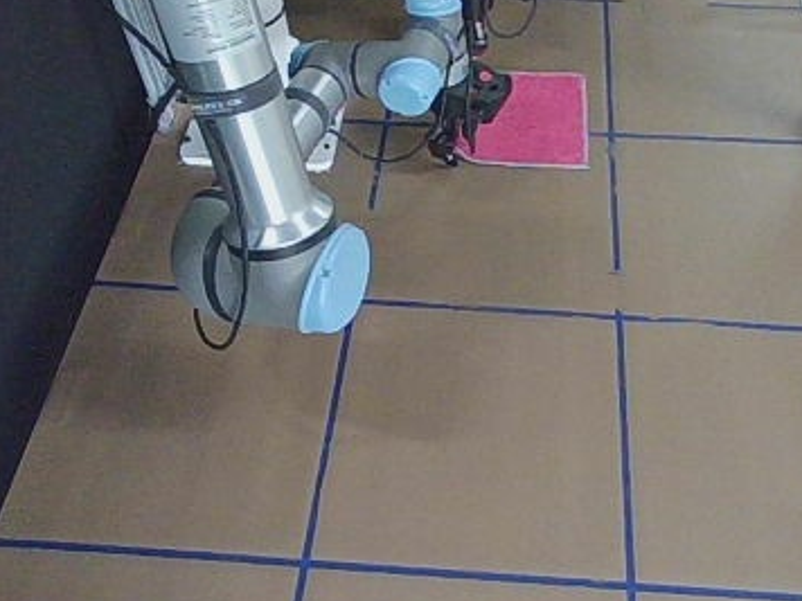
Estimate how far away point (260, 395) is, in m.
1.160
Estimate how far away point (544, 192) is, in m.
1.387
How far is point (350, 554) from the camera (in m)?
1.030
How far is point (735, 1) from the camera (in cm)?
170.2
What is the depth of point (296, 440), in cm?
111.9
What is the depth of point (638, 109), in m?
1.505
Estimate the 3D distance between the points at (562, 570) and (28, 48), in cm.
103.1
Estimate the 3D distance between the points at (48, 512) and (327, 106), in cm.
63.5
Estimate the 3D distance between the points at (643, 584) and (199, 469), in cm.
58.5
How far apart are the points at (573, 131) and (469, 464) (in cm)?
66.9
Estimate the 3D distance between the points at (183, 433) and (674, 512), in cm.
65.8
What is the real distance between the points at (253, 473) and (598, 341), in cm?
51.8
